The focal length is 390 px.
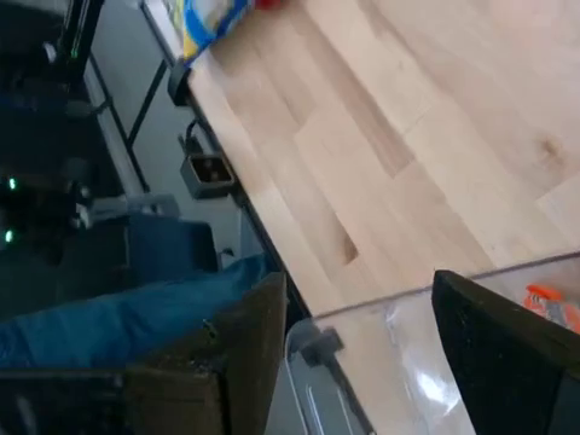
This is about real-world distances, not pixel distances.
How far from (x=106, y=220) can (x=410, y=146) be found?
4.653 ft

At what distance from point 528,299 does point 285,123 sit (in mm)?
263

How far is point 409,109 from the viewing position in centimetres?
29.2

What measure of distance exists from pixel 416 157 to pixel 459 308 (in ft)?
0.740

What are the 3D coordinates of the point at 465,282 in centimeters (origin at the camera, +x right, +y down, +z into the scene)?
(4.3, 1.6, 9.2)

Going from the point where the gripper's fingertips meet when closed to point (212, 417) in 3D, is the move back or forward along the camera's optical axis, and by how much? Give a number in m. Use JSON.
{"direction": "back", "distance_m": 0.053}

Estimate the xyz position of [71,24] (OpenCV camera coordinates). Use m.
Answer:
(-0.377, -0.334, 0.705)

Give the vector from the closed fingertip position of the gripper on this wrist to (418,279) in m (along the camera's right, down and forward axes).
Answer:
(0.084, 0.030, 0.197)

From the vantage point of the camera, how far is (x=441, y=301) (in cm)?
9.5

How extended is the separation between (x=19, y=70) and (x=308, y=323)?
0.655 m

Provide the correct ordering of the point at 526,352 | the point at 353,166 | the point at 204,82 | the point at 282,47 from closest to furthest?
1. the point at 526,352
2. the point at 353,166
3. the point at 282,47
4. the point at 204,82

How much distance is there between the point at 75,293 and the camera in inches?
55.82

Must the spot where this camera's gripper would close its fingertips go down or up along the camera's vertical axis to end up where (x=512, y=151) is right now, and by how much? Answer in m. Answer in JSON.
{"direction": "up", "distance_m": 0.062}

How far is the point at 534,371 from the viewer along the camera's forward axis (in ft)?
0.195

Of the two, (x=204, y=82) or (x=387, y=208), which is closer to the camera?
(x=387, y=208)

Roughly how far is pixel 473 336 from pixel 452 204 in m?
0.215

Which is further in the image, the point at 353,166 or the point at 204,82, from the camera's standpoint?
the point at 204,82

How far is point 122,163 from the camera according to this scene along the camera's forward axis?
102.28 inches

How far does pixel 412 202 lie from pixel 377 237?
0.150 ft

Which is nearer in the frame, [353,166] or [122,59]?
[353,166]

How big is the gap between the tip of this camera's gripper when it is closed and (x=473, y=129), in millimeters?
201

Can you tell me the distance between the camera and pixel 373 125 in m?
0.317

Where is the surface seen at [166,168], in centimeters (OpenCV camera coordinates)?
(-68.8, -27.4, 224.7)

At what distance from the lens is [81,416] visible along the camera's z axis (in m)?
0.037

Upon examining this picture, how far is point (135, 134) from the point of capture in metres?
2.501

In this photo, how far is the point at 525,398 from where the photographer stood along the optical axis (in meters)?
0.062

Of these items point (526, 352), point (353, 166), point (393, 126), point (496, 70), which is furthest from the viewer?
point (353, 166)
